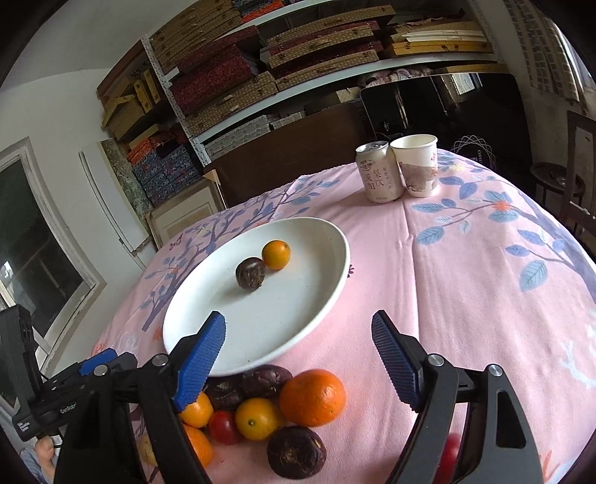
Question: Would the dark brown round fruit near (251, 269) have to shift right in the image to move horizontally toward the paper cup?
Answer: yes

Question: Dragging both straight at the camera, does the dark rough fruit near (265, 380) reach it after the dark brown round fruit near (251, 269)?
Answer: no

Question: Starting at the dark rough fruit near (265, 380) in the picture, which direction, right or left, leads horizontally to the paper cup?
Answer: right

